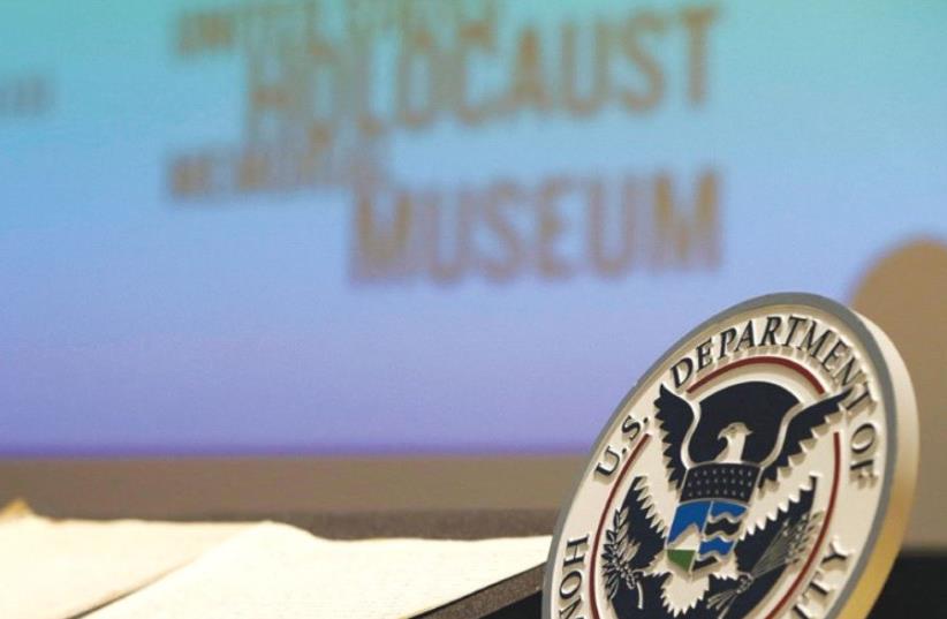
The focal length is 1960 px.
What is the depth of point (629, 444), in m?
1.274
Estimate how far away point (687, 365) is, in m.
1.259
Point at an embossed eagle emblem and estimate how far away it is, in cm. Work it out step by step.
Pixel: (717, 505)
Endpoints: (638, 616), (793, 397)
Size in the image = √((793 − 638)² + (616 − 397)²) = 268 px
Actual size ≈ 16.0 cm
Depth = focal length × actual size ÷ size in the image = 1960 × 16.0 ÷ 268 = 117.0 cm
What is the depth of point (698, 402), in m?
1.230
